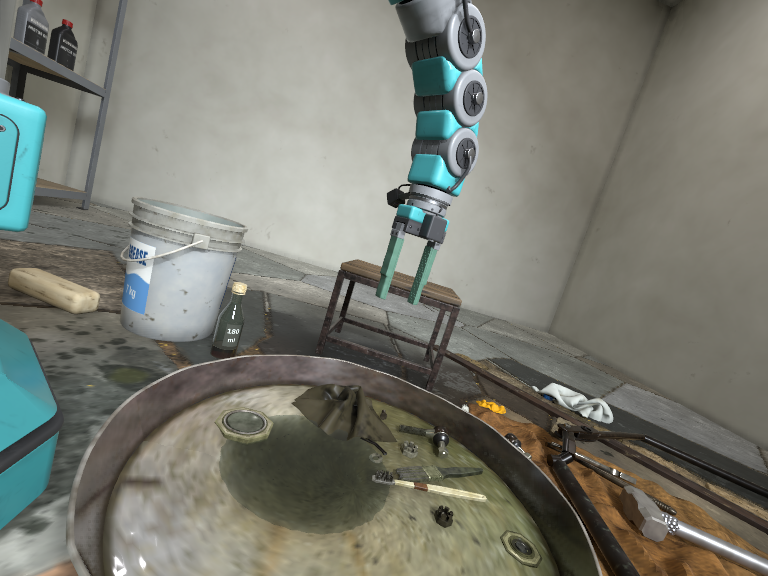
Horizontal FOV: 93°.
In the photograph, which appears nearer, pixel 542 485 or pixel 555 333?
pixel 542 485

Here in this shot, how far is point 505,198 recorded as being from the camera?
2769 millimetres

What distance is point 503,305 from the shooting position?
291.7 cm

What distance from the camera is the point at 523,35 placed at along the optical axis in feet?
8.467

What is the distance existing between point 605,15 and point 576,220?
1451mm

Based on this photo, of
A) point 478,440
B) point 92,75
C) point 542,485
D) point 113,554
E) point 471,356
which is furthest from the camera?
point 92,75

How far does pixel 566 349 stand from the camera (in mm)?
2423

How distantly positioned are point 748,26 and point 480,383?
2.597m

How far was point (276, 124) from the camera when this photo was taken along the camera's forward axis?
2.518 m

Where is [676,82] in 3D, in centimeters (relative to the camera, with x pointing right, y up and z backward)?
(193.9, 136.2, -241.1)

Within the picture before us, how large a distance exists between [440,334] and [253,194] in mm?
1722

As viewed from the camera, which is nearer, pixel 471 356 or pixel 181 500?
pixel 181 500

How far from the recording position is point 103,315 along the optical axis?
2.725ft

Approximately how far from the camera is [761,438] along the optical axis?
1.462m

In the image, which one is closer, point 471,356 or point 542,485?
point 542,485

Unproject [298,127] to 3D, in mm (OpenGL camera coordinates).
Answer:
(-596, 1119, -2536)

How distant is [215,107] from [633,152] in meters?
2.951

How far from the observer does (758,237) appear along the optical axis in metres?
1.676

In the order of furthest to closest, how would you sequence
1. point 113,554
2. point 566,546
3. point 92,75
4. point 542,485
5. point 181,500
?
point 92,75
point 542,485
point 566,546
point 181,500
point 113,554

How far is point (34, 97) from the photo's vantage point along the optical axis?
81.16 inches

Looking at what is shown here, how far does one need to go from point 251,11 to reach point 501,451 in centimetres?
293.4

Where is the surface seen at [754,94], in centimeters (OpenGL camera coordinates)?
(191.6, 100.1, -188.1)

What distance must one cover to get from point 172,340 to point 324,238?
6.362 feet
